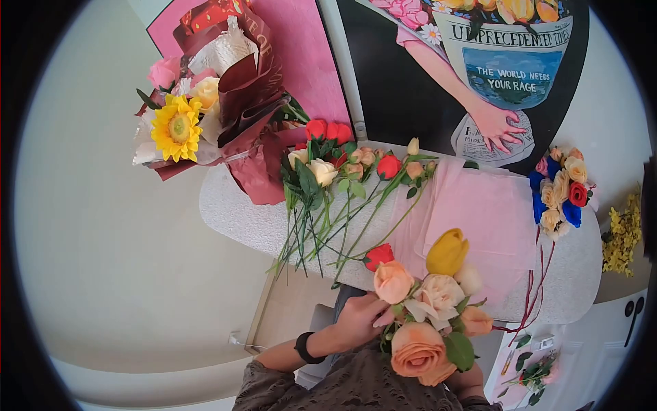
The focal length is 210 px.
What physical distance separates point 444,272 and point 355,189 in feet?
1.043

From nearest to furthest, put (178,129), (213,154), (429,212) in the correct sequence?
(178,129) < (213,154) < (429,212)

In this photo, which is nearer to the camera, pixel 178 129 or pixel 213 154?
pixel 178 129

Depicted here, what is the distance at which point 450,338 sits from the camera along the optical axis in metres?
0.126

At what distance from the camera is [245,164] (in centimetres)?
41.7

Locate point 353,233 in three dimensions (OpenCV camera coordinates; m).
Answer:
(0.036, 0.053, 0.448)

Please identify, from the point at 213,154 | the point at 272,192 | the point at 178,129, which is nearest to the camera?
the point at 178,129

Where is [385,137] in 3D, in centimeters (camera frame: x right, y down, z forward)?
(12.7, -18.5, 51.1)

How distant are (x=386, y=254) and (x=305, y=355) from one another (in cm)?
24.1

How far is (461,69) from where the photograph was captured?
0.260 metres

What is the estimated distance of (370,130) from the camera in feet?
1.663

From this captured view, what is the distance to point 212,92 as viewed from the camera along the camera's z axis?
0.221 m

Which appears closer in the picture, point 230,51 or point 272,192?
point 230,51

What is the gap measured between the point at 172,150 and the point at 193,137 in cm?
4.2

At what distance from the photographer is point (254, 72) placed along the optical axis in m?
0.248

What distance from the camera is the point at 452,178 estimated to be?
0.393 m

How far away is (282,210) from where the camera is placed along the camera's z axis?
0.523 meters

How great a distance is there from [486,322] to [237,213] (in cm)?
60.2

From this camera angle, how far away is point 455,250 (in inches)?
5.64

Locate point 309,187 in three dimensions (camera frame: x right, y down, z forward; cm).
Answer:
(-5.5, -4.6, 43.1)

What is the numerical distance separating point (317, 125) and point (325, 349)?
0.465 m

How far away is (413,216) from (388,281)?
310mm
